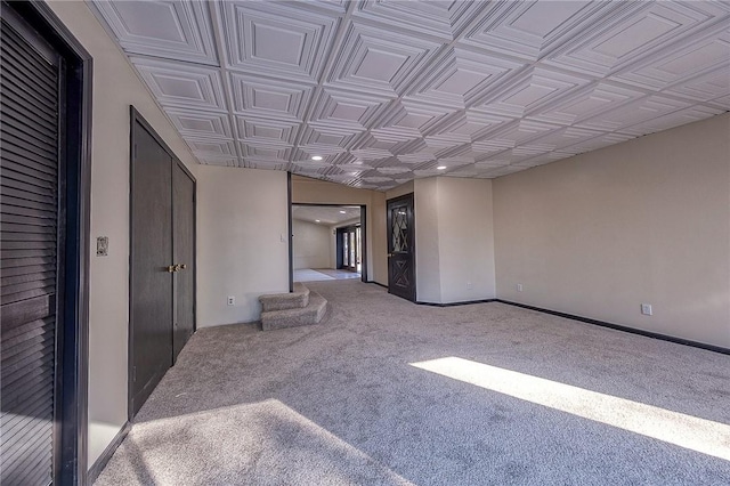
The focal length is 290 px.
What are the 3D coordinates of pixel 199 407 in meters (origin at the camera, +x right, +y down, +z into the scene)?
(-1.17, 1.16, 2.08)

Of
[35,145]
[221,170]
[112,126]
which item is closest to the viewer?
[35,145]

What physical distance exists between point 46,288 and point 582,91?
143 inches

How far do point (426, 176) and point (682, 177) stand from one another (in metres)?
3.22

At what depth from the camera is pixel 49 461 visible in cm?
122

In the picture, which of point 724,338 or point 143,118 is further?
point 724,338

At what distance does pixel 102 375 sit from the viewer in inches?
60.4

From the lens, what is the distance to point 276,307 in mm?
4293

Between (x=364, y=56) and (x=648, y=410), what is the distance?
9.87ft

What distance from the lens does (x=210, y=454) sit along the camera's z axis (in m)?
1.59

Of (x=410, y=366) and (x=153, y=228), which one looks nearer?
(x=153, y=228)

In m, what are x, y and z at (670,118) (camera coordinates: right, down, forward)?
(3.07, -1.26, 2.96)

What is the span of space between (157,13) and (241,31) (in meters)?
0.40

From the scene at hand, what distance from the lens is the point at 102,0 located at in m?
1.44

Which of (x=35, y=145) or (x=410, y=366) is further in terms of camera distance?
(x=410, y=366)

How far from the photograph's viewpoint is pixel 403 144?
3602mm

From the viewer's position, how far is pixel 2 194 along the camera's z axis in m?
1.01

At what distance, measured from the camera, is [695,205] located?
308 cm

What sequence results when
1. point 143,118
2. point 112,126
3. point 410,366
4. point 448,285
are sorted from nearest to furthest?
1. point 112,126
2. point 143,118
3. point 410,366
4. point 448,285

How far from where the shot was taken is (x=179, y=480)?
1411 millimetres

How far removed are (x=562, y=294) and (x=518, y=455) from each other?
3.62 m

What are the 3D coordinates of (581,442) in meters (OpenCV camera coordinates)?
(1.22, 1.12, 1.67)

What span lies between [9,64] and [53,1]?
1.33 ft
